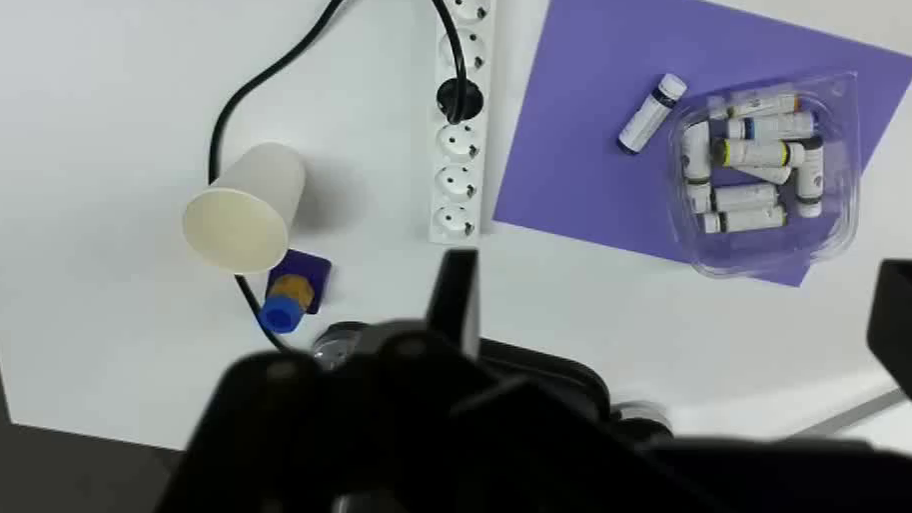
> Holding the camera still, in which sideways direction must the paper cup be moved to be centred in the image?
right
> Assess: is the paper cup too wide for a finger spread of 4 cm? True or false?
True.
